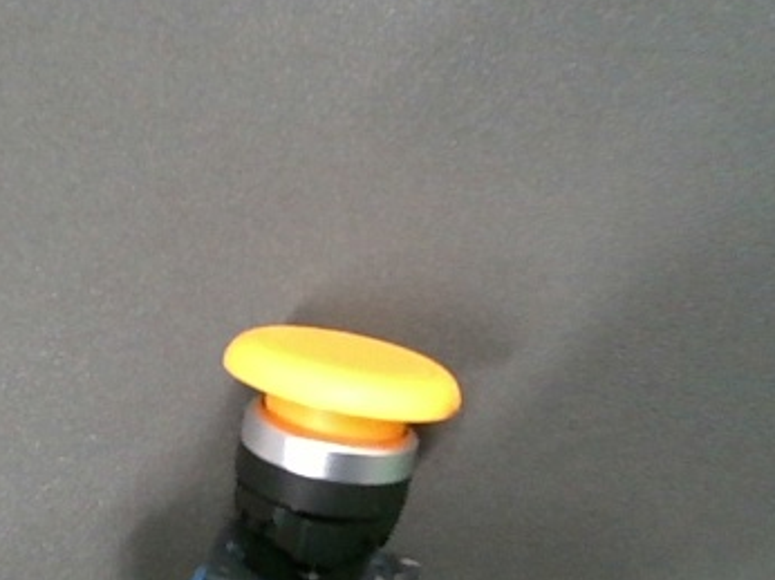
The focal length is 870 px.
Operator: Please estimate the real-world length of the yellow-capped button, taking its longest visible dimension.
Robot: Roughly 3.8 cm.
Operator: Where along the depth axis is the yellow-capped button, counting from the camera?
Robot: Roughly 13.2 cm.
